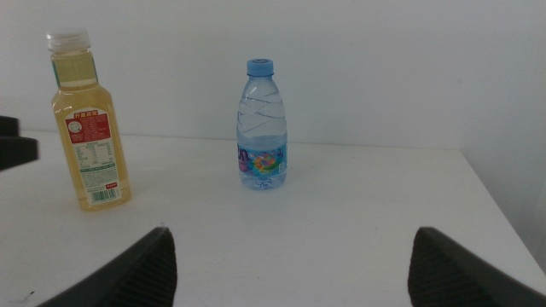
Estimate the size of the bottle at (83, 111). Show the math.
Actual size ≈ 20.5 cm
Edge pixels: (63, 29), (107, 206)
Size in the image = sqrt((107 - 63)^2 + (206 - 29)^2) = 182 px
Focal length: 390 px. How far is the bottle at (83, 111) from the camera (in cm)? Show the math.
Distance = focal length * actual size / size in the image = 390 * 20.5 / 182 = 43.9 cm
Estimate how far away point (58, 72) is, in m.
0.398
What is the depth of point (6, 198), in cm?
48.3
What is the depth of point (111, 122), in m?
0.436
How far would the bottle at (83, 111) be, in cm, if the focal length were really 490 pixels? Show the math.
Distance = focal length * actual size / size in the image = 490 * 20.5 / 182 = 55.2 cm
